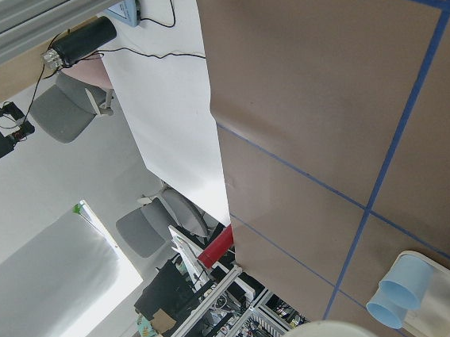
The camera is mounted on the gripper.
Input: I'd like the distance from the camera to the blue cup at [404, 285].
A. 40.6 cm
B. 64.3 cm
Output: B.
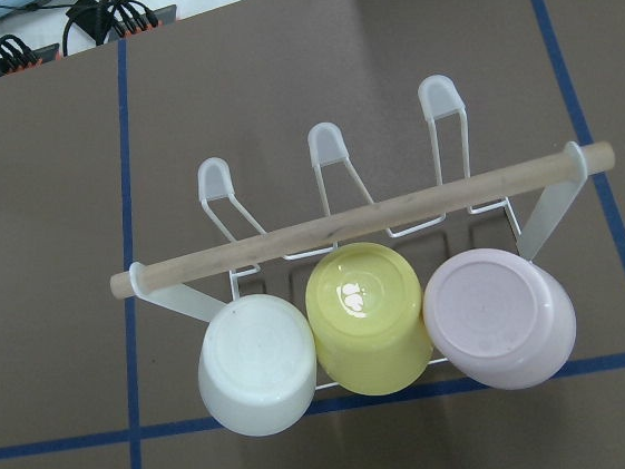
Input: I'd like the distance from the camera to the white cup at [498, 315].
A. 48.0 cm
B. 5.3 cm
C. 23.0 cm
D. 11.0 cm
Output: C.
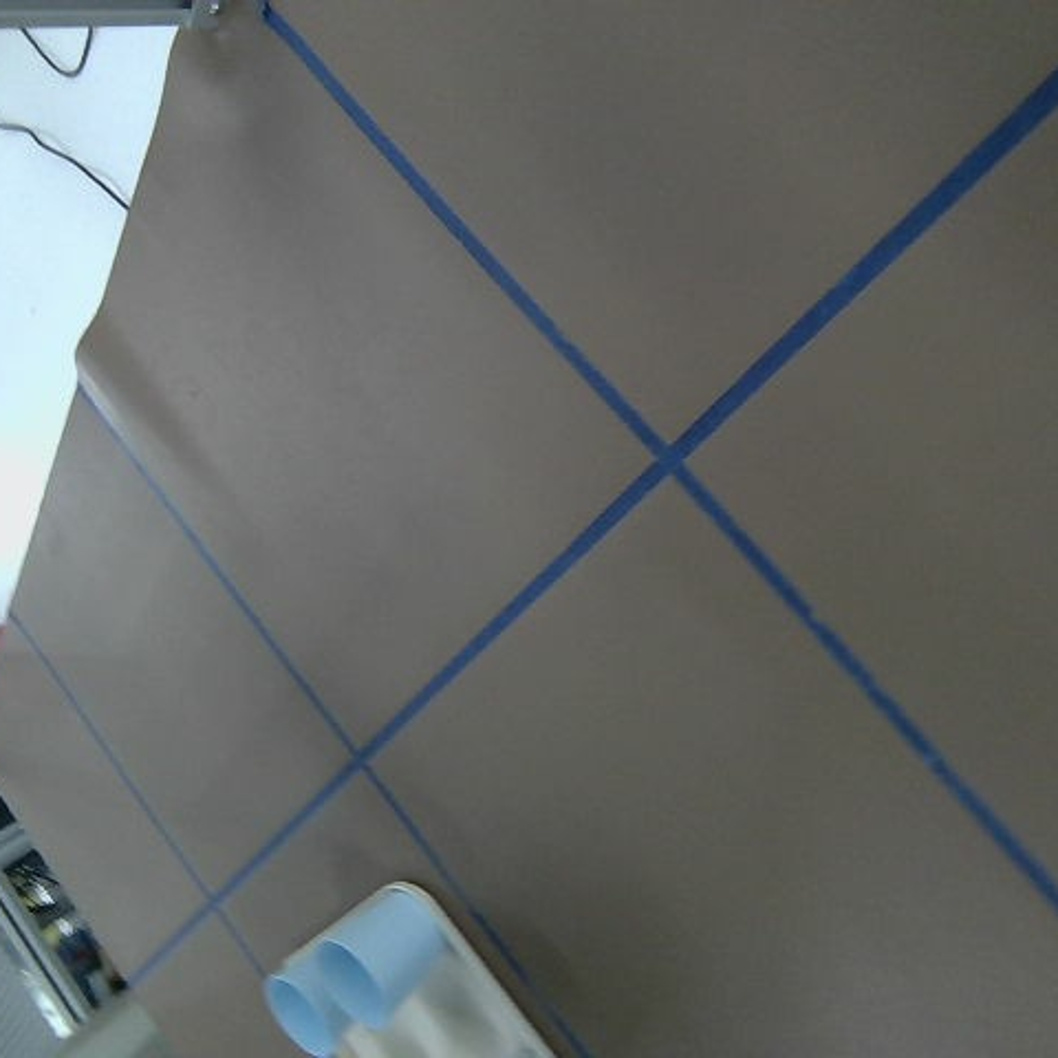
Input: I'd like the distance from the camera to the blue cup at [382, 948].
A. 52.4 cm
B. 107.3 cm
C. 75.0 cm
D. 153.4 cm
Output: C.
